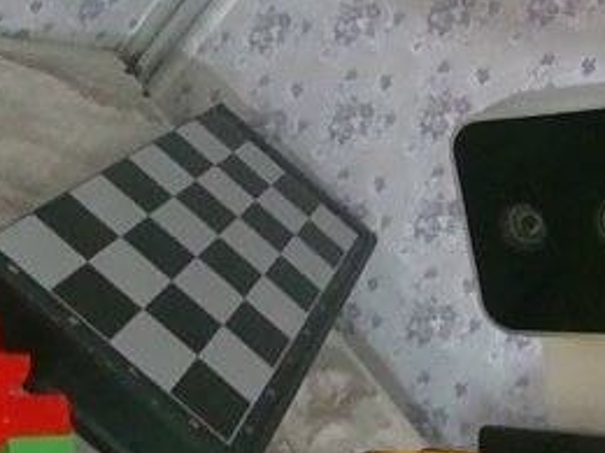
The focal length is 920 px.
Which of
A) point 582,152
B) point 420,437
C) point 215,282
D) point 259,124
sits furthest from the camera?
point 259,124

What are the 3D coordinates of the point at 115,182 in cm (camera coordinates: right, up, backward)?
(-11.7, 2.9, -59.2)

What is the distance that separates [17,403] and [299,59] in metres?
0.476

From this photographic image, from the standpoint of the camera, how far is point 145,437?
1.561 ft

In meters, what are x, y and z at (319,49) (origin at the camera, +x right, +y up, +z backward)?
(0.016, 0.157, -0.806)

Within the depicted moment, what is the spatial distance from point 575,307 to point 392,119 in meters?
0.628

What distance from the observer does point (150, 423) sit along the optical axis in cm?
46.9

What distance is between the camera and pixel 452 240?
2.490 feet

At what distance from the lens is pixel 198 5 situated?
84.6 centimetres

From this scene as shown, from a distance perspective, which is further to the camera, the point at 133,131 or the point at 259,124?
the point at 259,124

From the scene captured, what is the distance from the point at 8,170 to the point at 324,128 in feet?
0.978

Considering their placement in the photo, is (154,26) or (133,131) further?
(154,26)

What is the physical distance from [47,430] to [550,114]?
1.070 feet

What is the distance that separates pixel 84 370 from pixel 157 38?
46.5cm

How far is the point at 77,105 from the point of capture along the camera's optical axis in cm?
71.5

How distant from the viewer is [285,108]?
0.828 metres

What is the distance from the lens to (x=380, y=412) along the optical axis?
68.0 cm

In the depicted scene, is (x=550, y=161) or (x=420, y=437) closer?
(x=550, y=161)

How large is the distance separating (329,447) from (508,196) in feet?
1.564

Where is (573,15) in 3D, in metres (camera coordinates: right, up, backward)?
(0.213, 0.166, -0.691)

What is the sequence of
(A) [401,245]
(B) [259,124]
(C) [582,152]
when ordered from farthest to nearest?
(B) [259,124]
(A) [401,245]
(C) [582,152]

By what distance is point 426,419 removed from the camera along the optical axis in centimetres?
77.6

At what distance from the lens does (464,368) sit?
2.490 ft
